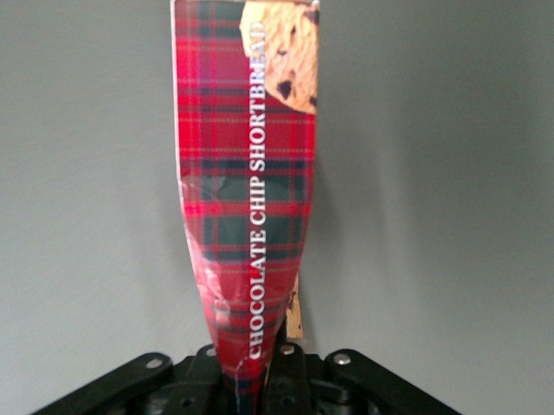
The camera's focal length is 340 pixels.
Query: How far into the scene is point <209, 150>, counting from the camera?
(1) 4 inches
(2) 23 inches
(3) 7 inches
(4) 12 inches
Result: 1
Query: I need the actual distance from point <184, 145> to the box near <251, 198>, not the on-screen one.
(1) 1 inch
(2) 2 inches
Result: 1
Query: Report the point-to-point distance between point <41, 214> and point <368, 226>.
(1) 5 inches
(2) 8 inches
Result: 2
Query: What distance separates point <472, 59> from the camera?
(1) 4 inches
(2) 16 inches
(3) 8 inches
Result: 3
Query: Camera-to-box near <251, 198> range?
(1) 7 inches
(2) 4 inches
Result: 2
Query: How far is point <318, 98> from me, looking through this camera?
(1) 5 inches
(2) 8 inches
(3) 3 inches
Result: 2
